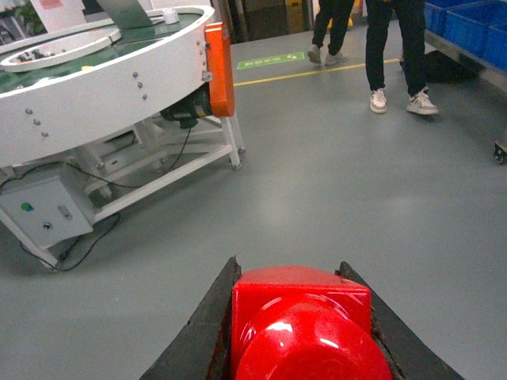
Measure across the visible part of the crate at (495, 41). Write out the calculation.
Real size ≈ 19.7 cm
Opposite edges: (495, 25), (495, 65)
Apparent size = 65 - 25 = 40 px
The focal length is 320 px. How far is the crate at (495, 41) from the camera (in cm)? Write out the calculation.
Depth = focal length * real size / apparent size = 320 * 19.7 / 40 = 157.6 cm
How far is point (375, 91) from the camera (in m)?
2.352
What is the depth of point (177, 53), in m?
1.352
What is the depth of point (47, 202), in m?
1.382
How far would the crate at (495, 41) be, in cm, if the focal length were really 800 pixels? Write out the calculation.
Depth = focal length * real size / apparent size = 800 * 19.7 / 40 = 394.0 cm
